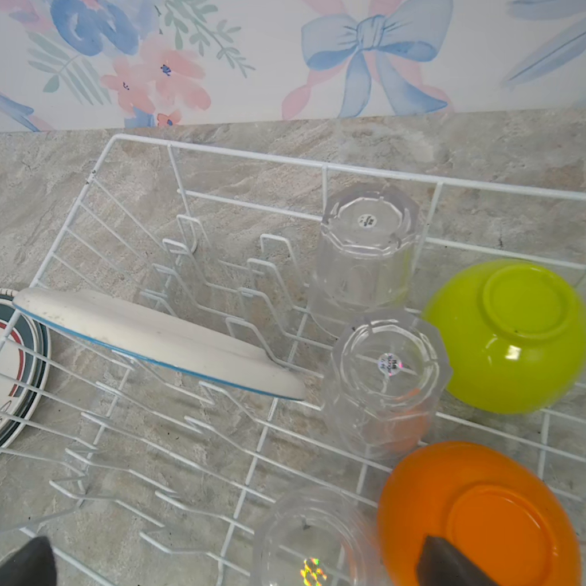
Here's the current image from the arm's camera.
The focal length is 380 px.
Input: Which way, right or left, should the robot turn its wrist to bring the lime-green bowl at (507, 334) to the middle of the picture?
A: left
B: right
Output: B: right
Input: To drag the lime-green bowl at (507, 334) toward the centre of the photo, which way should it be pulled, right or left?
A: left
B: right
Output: A: left
